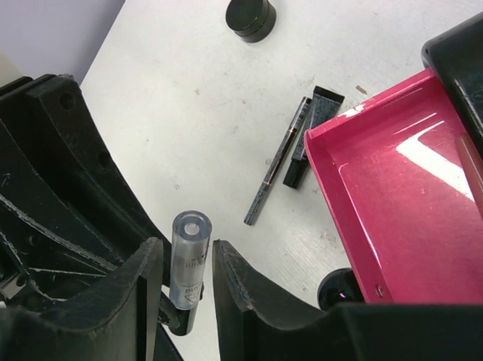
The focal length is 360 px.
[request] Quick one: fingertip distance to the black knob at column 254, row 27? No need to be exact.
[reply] 12 in
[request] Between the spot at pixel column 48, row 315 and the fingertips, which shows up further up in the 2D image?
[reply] the fingertips
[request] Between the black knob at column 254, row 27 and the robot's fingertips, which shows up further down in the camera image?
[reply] the robot's fingertips
